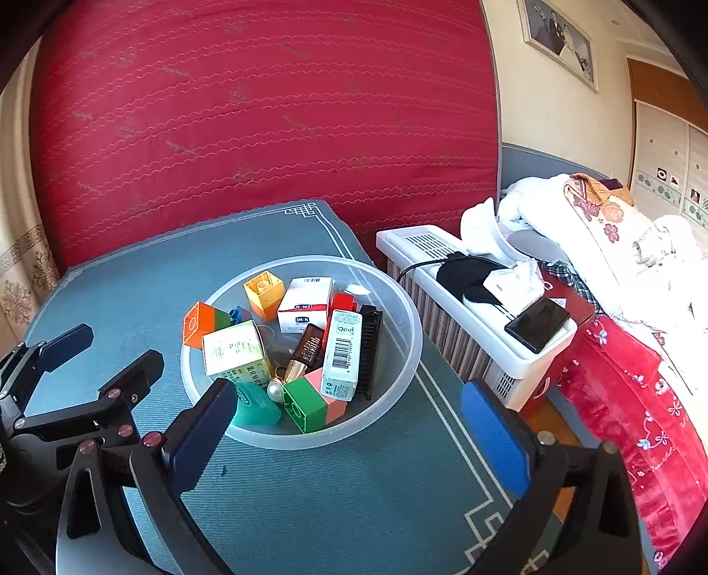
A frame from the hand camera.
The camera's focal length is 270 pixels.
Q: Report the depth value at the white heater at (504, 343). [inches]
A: 15.2 inches
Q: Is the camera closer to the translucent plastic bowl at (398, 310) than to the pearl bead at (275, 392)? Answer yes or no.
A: no
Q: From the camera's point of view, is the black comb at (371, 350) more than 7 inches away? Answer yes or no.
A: yes
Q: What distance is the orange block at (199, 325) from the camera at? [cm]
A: 21.1 centimeters
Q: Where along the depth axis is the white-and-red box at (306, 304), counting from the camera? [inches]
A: 9.8 inches
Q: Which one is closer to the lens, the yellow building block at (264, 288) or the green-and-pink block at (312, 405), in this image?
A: the green-and-pink block
